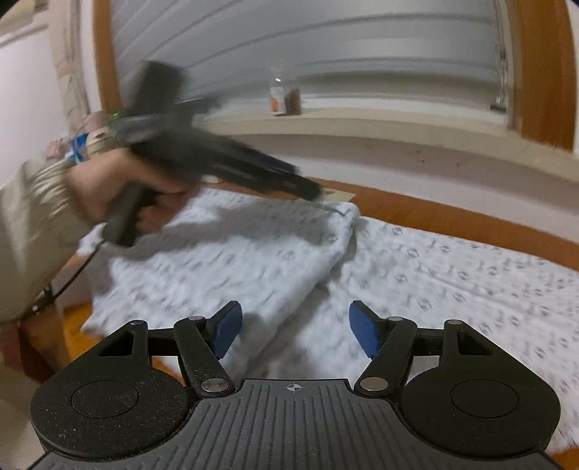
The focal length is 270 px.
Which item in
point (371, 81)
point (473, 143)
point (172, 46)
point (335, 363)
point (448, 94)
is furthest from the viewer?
point (172, 46)

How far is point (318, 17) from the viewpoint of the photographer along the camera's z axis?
35.4cm

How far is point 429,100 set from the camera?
13.65 inches

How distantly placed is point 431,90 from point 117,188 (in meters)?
0.437

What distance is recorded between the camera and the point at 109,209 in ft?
0.663

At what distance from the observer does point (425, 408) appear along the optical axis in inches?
1.80

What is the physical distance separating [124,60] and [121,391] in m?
1.274

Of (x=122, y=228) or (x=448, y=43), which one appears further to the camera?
(x=448, y=43)

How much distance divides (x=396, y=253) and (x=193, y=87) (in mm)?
692

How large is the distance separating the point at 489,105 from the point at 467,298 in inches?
12.50

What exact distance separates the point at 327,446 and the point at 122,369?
0.177 ft

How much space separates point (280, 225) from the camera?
0.270 m

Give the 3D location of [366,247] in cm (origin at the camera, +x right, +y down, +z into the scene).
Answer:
(6.6, 0.8, 24.1)

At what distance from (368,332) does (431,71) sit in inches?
15.33

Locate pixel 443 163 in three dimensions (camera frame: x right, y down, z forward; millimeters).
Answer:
(193, -99, 302)

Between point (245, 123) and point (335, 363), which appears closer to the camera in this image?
point (335, 363)

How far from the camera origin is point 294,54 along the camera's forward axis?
1.381ft

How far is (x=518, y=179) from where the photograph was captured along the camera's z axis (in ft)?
0.787

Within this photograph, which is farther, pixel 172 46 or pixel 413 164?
pixel 172 46

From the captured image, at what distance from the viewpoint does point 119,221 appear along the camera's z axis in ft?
0.668

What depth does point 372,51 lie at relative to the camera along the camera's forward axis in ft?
1.122

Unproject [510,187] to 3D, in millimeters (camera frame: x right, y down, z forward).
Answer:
(270, -65, 252)

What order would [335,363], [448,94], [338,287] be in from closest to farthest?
1. [335,363]
2. [338,287]
3. [448,94]
